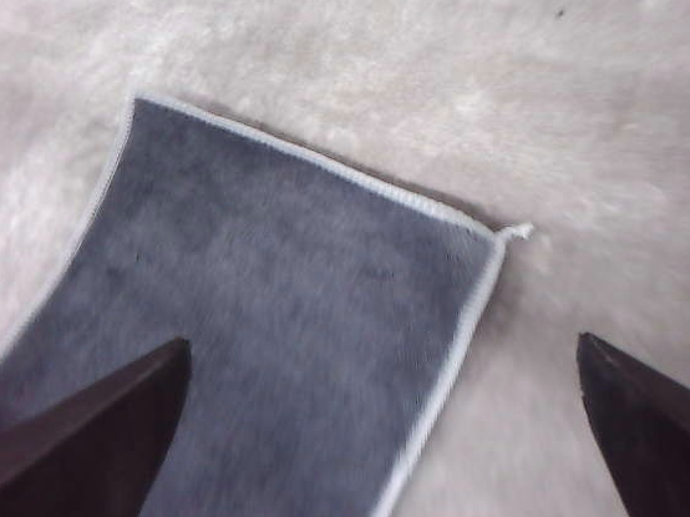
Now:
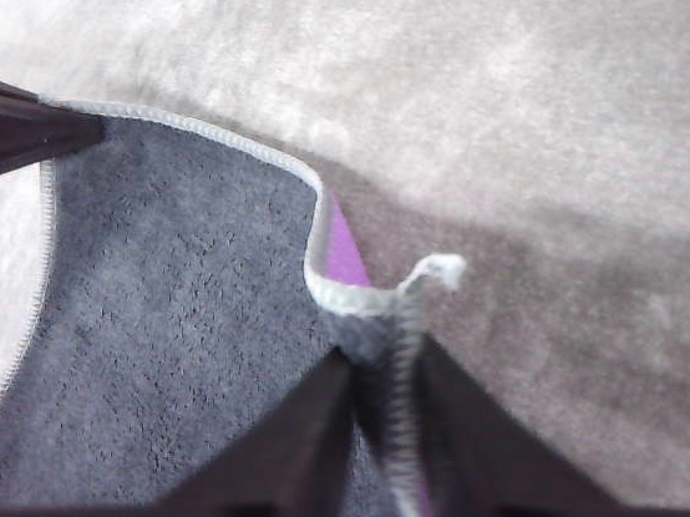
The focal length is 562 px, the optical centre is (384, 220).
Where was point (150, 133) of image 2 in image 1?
[188, 124]
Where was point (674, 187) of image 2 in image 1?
[556, 180]
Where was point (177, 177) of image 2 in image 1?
[212, 158]
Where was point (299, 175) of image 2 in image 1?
[320, 162]
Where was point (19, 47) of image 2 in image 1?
[22, 38]
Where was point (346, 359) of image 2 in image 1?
on the gripper
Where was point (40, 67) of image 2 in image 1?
[50, 59]
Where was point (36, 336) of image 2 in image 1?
[68, 275]
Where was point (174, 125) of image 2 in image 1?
[209, 120]
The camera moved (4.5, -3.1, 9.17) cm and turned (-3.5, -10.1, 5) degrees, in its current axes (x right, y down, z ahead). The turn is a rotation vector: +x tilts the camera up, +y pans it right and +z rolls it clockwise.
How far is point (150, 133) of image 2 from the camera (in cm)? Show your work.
Match in image 1: (188, 124)
Lens distortion: small
Without the rotation = (188, 124) rotated by (3.5, 10.1, -5) degrees = (283, 106)
Disparity in x = 283 - 150 = 133 px
Pixels from centre = 283 - 384 = -101 px
Depth = (focal length * move right - pixels from centre * move ahead) / disparity = (562 * 4.5 - (-101) * 9.17) / 133 = (2529 - (-926.17)) / 133 = 3455.17 / 133 = 26.0 cm
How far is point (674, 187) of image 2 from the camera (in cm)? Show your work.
Match in image 1: (556, 180)
Lens distortion: small
Without the rotation = (556, 180) rotated by (3.5, 10.1, -5) degrees = (667, 120)
Disparity in y = 120 - 187 = -67 px
Pixels from centre = 120 - 220 = -100 px
Depth = (focal length * move down - pixels from centre * move ahead) / disparity = (562 * (-3.1) - (-100) * 9.17) / (-67) = (-1742.2 - (-917)) / (-67) = -825.2 / (-67) = 12.3 cm
